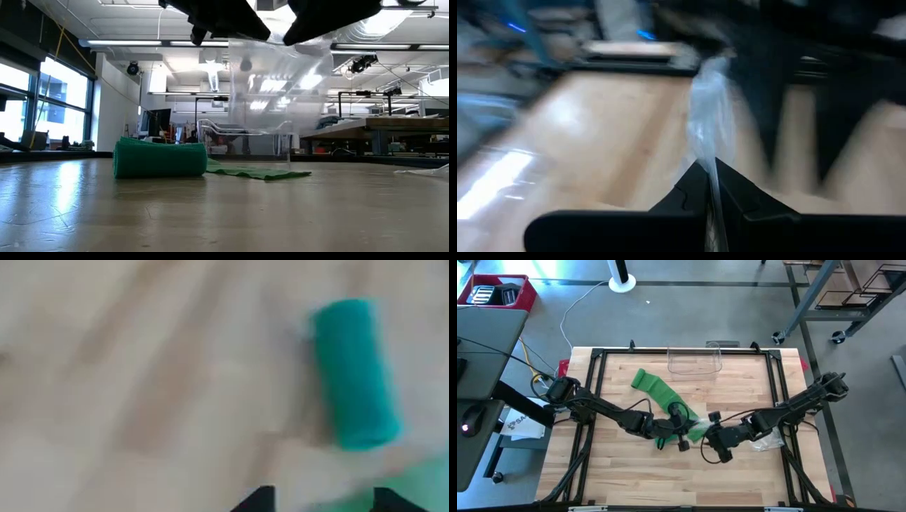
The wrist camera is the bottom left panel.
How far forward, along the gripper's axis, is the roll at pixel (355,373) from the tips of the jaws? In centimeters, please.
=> 18.2
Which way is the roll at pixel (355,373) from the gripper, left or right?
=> right
